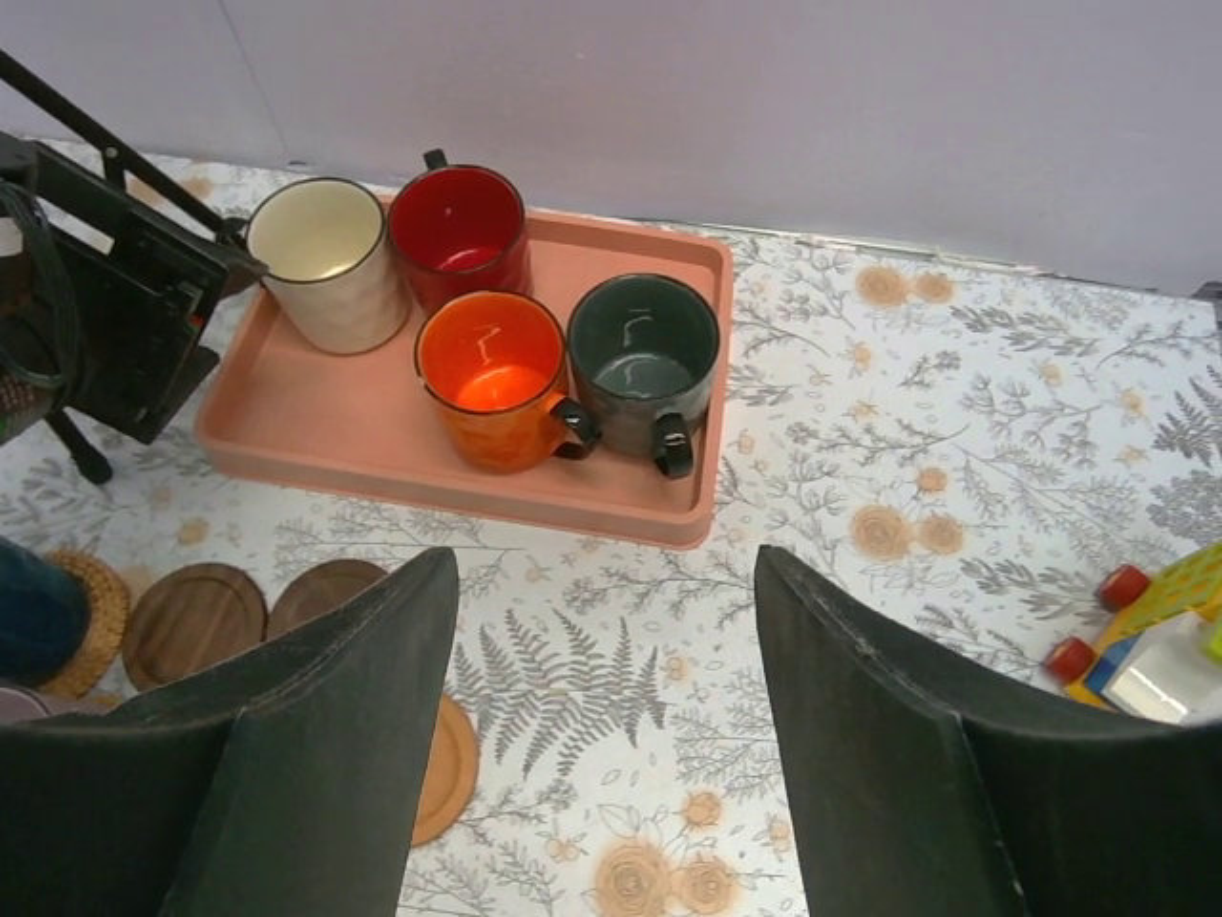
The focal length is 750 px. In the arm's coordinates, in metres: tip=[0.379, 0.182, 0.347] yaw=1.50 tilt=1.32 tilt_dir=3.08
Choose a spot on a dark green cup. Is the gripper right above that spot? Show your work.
Dark green cup: at (644, 344)
Where the gripper would land: (622, 740)
Gap right in the image ≈ 0.015 m
Gap up in the image ≈ 0.240 m
Image right, in the arm's axes = (cos(yaw), sin(yaw)) = (cos(1.50), sin(1.50)) = (0.071, 0.997)
Image up, in the arm's axes = (-sin(yaw), cos(yaw)) = (-0.997, 0.071)
Move = gap right · image right + gap up · image up = 0.015 · (0.071, 0.997) + 0.240 · (-0.997, 0.071) = (-0.238, 0.032) m
Target = tip + move = (0.379, 0.182) + (-0.238, 0.032) = (0.141, 0.214) m
Distance to move = √((-0.238)² + 0.032²) = 0.240 m
Lined up (within 0.02 m)? 0.240 ≥ 0.02, so no
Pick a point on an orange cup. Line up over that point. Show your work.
Orange cup: at (493, 373)
Where the gripper would land: (622, 740)
Gap right in the image ≈ -0.089 m
Gap up in the image ≈ 0.236 m
Image right, in the arm's axes = (cos(yaw), sin(yaw)) = (cos(1.50), sin(1.50)) = (0.071, 0.997)
Image up, in the arm's axes = (-sin(yaw), cos(yaw)) = (-0.997, 0.071)
Move = gap right · image right + gap up · image up = -0.089 · (0.071, 0.997) + 0.236 · (-0.997, 0.071) = (-0.242, -0.072) m
Target = tip + move = (0.379, 0.182) + (-0.242, -0.072) = (0.137, 0.110) m
Distance to move = √((-0.242)² + (-0.072)²) = 0.252 m
Lined up before the move (within 0.02 m)? 0.252 ≥ 0.02, so no
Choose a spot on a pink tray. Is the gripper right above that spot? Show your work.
Pink tray: at (325, 421)
Where the gripper would land: (622, 740)
Gap right in the image ≈ -0.205 m
Gap up in the image ≈ 0.205 m
Image right, in the arm's axes = (cos(yaw), sin(yaw)) = (cos(1.50), sin(1.50)) = (0.071, 0.997)
Image up, in the arm's axes = (-sin(yaw), cos(yaw)) = (-0.997, 0.071)
Move = gap right · image right + gap up · image up = -0.205 · (0.071, 0.997) + 0.205 · (-0.997, 0.071) = (-0.219, -0.190) m
Target = tip + move = (0.379, 0.182) + (-0.219, -0.190) = (0.160, -0.008) m
Distance to move = √((-0.219)² + (-0.190)²) = 0.290 m
Lined up (within 0.02 m)? 0.290 ≥ 0.02, so no
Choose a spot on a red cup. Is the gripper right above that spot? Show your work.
Red cup: at (459, 226)
Where the gripper would land: (622, 740)
Gap right in the image ≈ -0.114 m
Gap up in the image ≈ 0.331 m
Image right, in the arm's axes = (cos(yaw), sin(yaw)) = (cos(1.50), sin(1.50)) = (0.071, 0.997)
Image up, in the arm's axes = (-sin(yaw), cos(yaw)) = (-0.997, 0.071)
Move = gap right · image right + gap up · image up = -0.114 · (0.071, 0.997) + 0.331 · (-0.997, 0.071) = (-0.338, -0.090) m
Target = tip + move = (0.379, 0.182) + (-0.338, -0.090) = (0.041, 0.092) m
Distance to move = √((-0.338)² + (-0.090)²) = 0.350 m
Lined up (within 0.02 m)? 0.350 ≥ 0.02, so no
